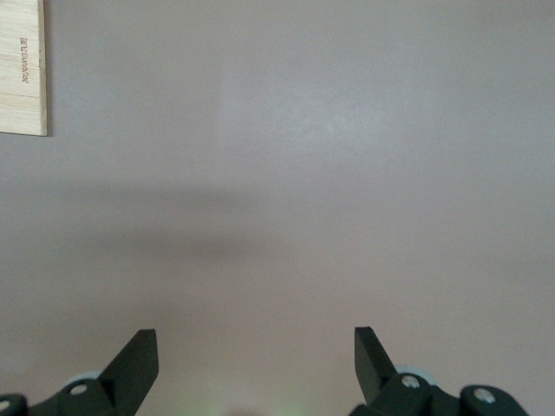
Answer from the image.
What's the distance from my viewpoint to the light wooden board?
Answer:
That's 553 millimetres.
